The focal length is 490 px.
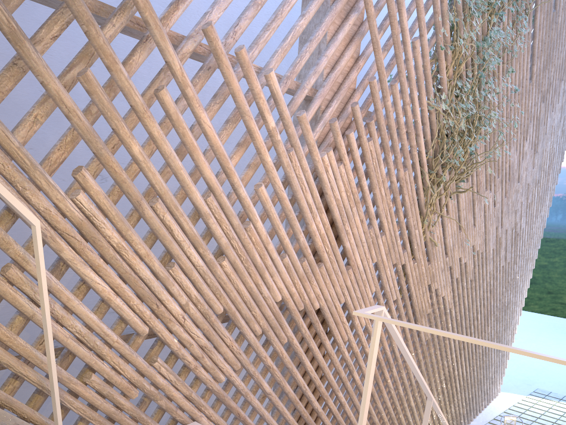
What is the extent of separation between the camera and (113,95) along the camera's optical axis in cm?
137

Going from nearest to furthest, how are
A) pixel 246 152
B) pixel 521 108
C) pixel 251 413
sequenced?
pixel 251 413 < pixel 246 152 < pixel 521 108

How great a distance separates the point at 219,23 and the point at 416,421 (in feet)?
9.62

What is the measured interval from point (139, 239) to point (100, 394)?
43cm

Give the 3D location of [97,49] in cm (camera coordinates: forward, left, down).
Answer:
(128, 40, -33)

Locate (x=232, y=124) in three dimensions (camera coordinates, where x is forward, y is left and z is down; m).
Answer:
(1.71, 0.16, -0.25)

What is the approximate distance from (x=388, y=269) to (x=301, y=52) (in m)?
1.12

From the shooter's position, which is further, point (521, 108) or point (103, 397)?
point (521, 108)

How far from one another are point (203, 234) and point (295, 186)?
0.43m

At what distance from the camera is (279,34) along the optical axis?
4072 millimetres

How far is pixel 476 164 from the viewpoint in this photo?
328cm

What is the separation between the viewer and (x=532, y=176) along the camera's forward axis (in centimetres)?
495

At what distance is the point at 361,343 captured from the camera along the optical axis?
2535 millimetres

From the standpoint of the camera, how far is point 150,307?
1389 millimetres

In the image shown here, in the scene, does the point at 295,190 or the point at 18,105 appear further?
the point at 18,105

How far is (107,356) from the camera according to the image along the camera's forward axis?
1256mm

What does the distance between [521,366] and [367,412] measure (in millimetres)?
7441

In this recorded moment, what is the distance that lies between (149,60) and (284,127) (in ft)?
5.61

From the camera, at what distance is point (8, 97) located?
272 cm

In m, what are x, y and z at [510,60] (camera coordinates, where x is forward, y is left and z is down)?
(3.67, -1.41, -0.86)

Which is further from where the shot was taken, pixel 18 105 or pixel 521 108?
pixel 521 108

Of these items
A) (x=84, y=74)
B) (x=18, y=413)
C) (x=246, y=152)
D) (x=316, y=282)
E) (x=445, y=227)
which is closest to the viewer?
(x=18, y=413)

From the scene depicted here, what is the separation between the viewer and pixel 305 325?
6.71ft
